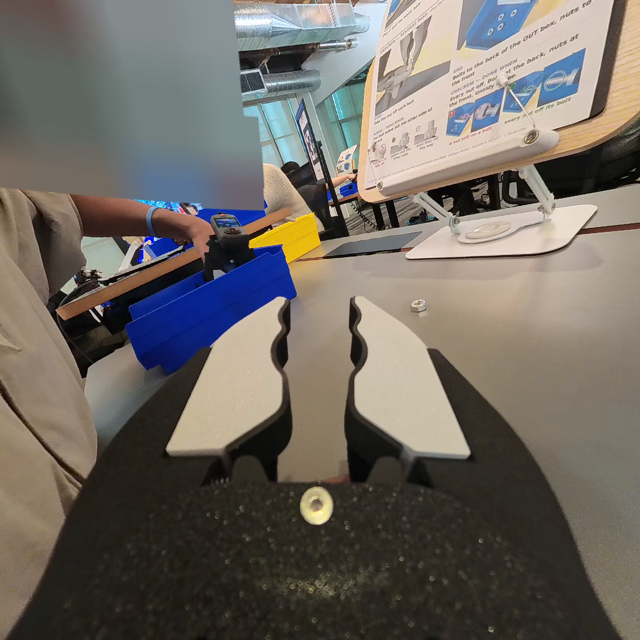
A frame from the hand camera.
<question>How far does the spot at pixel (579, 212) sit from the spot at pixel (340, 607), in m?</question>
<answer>0.531</answer>
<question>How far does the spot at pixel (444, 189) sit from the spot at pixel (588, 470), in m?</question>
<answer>2.724</answer>
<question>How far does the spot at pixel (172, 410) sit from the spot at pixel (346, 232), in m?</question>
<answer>1.404</answer>
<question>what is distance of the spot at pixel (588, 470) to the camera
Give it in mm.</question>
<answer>133</answer>
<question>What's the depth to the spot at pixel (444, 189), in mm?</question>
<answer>2365</answer>
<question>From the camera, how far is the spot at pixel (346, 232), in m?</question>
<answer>1.381</answer>
